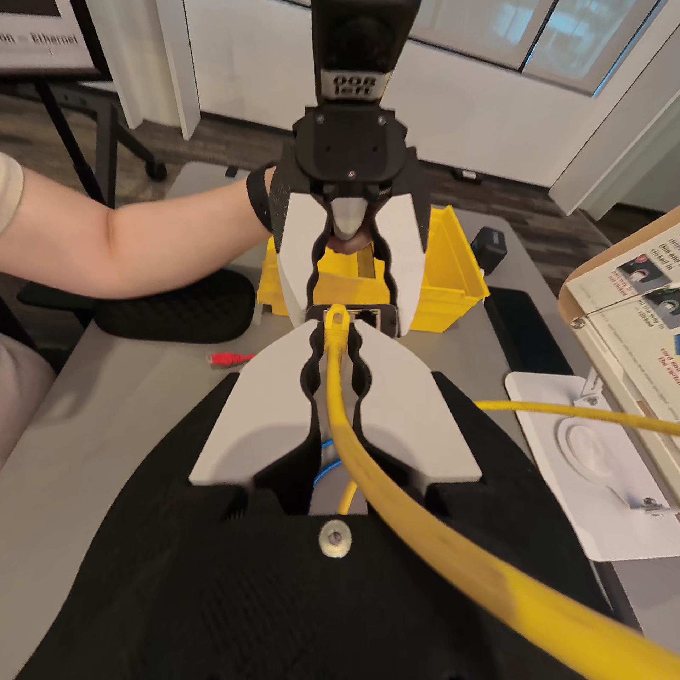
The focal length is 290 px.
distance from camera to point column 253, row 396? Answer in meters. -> Approx. 0.086 meters.
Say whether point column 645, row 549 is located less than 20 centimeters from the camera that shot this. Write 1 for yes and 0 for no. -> 0
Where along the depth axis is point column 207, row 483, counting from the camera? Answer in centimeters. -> Approx. 6.3 centimeters.
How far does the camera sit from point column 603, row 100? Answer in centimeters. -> Approx. 235.5 centimeters.
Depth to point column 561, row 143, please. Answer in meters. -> Approx. 2.600 meters.
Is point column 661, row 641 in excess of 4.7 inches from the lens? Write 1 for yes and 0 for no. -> 1
